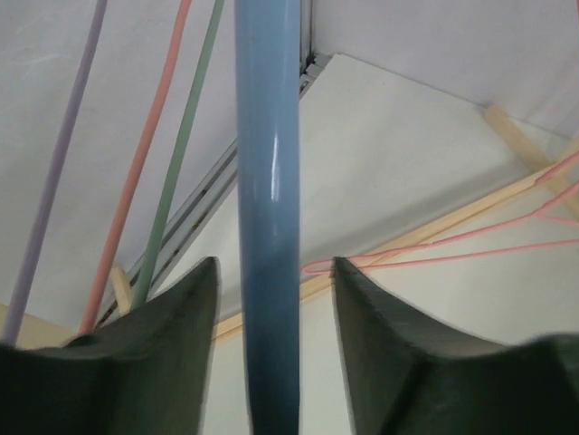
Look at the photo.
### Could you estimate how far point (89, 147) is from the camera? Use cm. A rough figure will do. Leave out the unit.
40

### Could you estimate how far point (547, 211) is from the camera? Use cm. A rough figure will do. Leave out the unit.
54

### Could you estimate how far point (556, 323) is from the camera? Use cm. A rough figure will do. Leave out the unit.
47

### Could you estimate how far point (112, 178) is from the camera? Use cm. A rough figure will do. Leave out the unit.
45

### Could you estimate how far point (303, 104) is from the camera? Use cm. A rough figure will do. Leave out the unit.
64

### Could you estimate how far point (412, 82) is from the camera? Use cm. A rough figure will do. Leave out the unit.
65

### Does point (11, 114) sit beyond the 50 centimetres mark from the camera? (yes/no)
no

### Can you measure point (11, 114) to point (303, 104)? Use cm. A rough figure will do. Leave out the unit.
42

